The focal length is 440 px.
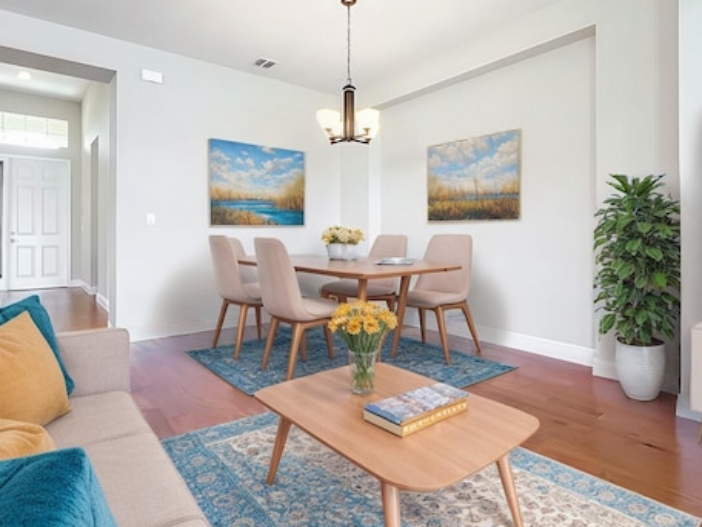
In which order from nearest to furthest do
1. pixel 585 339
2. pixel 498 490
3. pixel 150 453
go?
pixel 150 453
pixel 498 490
pixel 585 339

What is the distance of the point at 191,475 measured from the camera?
6.05 ft

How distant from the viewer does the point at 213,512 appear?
63.7 inches

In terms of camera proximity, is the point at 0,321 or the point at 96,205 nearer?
the point at 0,321

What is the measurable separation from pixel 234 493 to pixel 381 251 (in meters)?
2.96

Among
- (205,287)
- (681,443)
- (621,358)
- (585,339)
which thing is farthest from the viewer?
(205,287)

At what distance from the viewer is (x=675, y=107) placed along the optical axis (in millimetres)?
2714

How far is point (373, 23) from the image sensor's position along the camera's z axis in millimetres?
3481

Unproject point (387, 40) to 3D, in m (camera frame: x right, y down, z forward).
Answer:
(0.32, -1.99, 3.79)

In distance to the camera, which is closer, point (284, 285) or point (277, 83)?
point (284, 285)

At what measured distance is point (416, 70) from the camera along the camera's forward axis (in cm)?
433

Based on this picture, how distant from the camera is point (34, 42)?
10.9 ft

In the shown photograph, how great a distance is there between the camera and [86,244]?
6630 millimetres

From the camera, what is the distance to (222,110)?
4417 mm

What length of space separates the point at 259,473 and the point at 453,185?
3.19 meters

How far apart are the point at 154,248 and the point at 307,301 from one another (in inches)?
73.1

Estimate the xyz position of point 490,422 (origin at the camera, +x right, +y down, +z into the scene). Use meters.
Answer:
(0.46, 0.52, 1.50)

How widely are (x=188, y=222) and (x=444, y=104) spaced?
281 cm

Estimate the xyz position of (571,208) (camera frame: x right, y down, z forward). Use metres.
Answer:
(1.69, -0.43, 3.40)

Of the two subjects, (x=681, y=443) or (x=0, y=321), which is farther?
(x=681, y=443)

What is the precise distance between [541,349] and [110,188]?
409 cm

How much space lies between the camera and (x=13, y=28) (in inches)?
127

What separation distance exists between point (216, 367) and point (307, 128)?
305 centimetres
